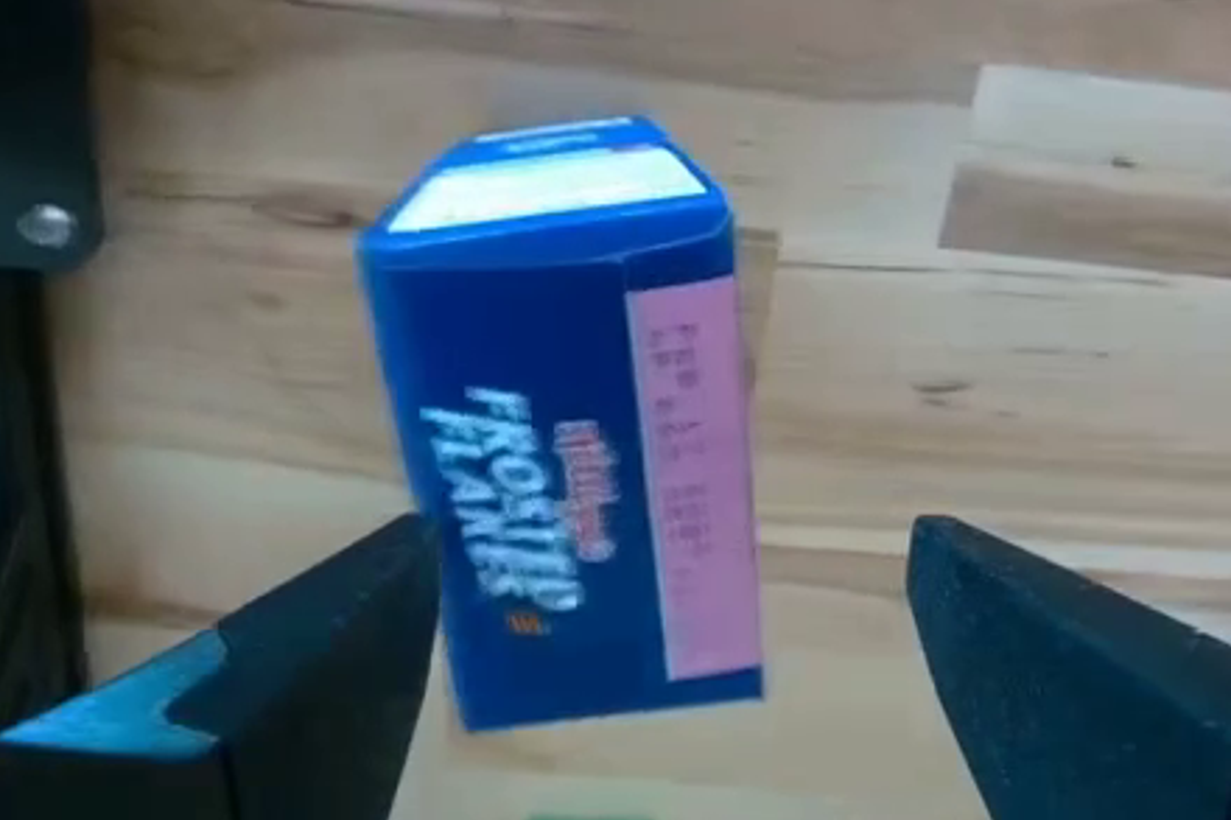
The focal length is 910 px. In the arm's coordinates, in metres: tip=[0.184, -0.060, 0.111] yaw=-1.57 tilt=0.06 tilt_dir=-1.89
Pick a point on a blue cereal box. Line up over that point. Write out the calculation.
Blue cereal box: at (558, 423)
Spot straight below the gripper: (687, 557)
Error right in the image ≈ -0.015 m
Error up in the image ≈ 0.019 m
Image right, in the arm's axes = (cos(yaw), sin(yaw)) = (cos(-1.57), sin(-1.57)) = (0.001, -1.000)
Image up, in the arm's axes = (-sin(yaw), cos(yaw)) = (1.000, 0.001)
Move = error right × image right + error up × image up = -0.015 × (0.001, -1.000) + 0.019 × (1.000, 0.001) = (0.019, 0.015) m
Goal = tip + move = (0.184, -0.060) + (0.019, 0.015) = (0.203, -0.045) m
Length of the move = √(0.019² + 0.015²) = 0.024 m
Already lined up (within 0.02 m)? 0.024 ≥ 0.02, so no
